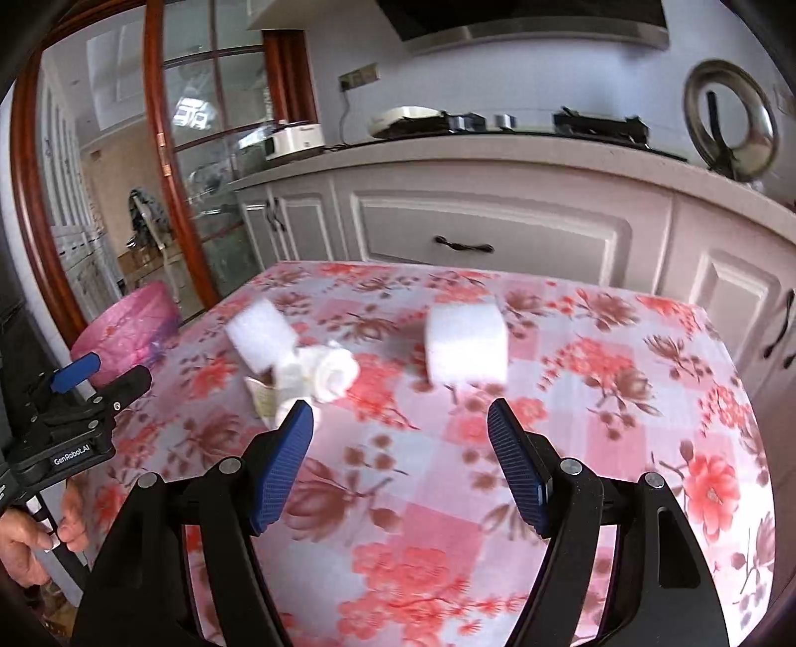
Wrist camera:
direction to move the white paper towel @ x=465, y=335 to reach the pink-lined trash bin @ x=142, y=344, left or right: left
toward the pink-lined trash bin @ x=142, y=344, the camera-relative depth direction for the white paper towel @ x=465, y=335: farther
